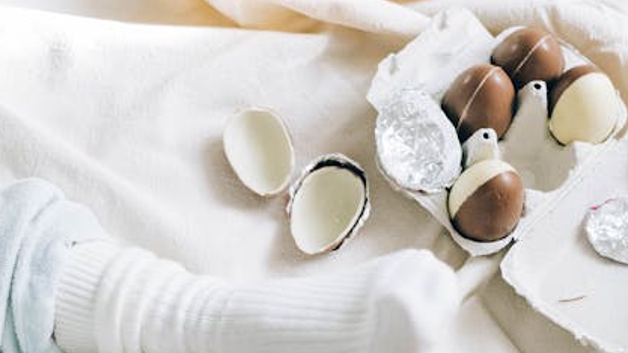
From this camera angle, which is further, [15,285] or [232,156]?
[232,156]

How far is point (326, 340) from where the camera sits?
1.89 feet

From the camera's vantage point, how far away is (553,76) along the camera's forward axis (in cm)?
77

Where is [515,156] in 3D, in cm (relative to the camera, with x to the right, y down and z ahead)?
(16, -2, 78)

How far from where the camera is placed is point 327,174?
0.76 m

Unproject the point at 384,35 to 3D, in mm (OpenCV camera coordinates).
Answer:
(58, -115, 823)

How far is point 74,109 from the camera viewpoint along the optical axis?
2.53 ft

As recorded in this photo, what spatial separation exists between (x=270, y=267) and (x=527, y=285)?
19 cm

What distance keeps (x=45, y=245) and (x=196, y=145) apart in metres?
0.19

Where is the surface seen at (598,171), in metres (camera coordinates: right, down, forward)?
(0.22, 0.00, 0.77)

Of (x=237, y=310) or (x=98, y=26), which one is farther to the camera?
(x=98, y=26)

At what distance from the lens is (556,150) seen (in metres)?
0.77

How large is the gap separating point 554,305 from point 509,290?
0.11 ft

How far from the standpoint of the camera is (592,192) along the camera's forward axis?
2.53ft

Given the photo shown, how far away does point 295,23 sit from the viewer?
847 mm

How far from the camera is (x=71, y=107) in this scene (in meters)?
0.77

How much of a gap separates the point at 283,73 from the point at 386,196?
0.13 metres

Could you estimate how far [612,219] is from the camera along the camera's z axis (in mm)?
755

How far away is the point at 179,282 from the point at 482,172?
0.75ft

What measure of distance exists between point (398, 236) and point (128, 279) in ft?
0.77

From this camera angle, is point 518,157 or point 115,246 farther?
point 518,157
